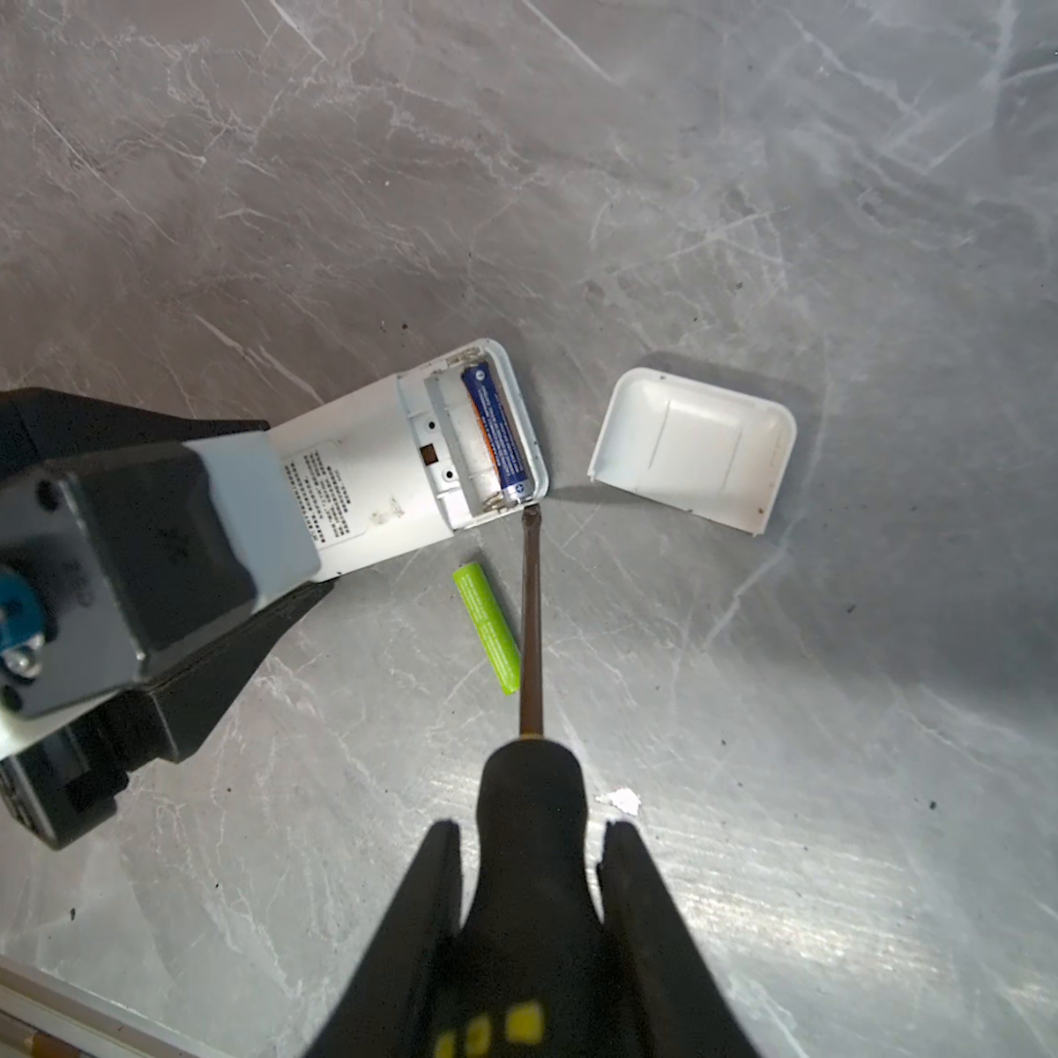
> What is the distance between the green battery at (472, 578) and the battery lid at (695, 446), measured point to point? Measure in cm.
8 cm.
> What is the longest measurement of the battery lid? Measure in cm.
6 cm.
